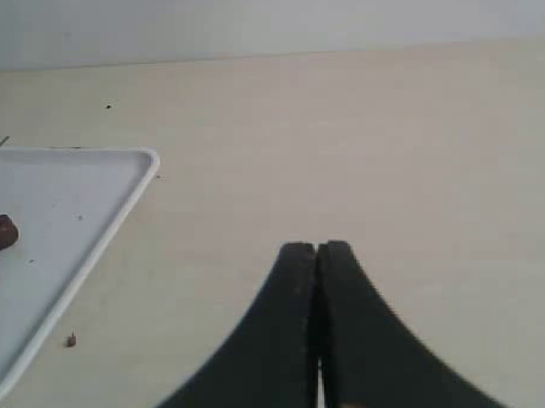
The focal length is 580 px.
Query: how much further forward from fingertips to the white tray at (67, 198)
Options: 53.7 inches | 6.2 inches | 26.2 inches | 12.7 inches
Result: 12.7 inches
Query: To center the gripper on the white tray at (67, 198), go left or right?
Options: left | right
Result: left
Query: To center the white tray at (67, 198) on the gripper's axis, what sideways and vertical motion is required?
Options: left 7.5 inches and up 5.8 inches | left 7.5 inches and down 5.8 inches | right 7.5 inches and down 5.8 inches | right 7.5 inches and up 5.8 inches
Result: left 7.5 inches and down 5.8 inches
